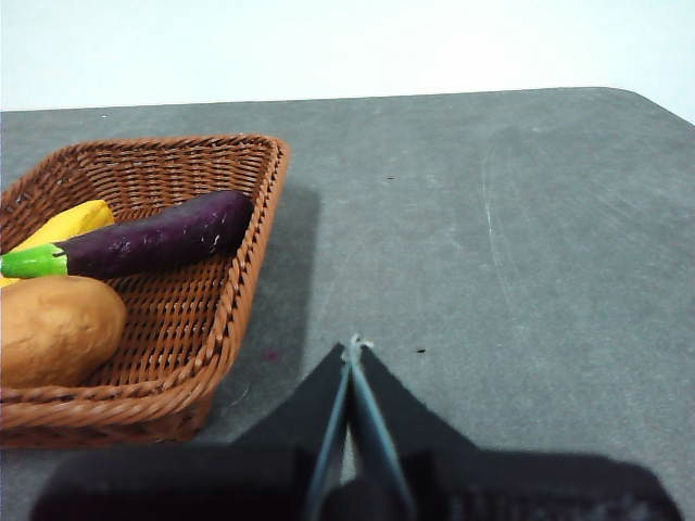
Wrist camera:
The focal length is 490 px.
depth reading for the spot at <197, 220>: 12.8 in
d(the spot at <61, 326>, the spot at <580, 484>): 9.5 in
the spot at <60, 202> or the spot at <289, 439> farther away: The spot at <60, 202>
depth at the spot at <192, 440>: 9.5 in
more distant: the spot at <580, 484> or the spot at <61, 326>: The spot at <61, 326>
